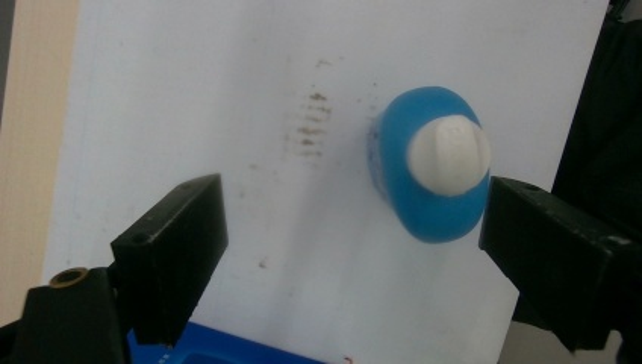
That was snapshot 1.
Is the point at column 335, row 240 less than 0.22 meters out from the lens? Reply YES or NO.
NO.
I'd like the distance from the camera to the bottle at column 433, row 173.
0.134 meters.
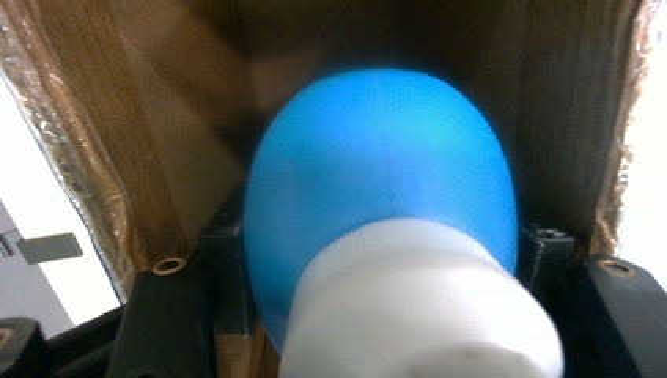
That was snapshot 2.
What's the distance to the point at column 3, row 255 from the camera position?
0.272 meters.
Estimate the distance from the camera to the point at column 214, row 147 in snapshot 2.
0.121 meters.
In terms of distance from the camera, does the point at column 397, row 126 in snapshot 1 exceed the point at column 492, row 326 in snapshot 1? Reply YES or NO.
NO.
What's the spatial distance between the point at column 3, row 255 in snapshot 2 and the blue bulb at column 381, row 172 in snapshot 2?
0.346 meters.
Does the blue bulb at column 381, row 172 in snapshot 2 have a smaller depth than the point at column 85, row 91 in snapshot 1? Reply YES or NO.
YES.
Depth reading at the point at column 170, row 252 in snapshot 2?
0.074 meters.
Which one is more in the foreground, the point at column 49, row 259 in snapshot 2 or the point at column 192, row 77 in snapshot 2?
The point at column 192, row 77 in snapshot 2.
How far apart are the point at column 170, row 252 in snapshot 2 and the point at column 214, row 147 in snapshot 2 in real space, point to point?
0.055 meters.
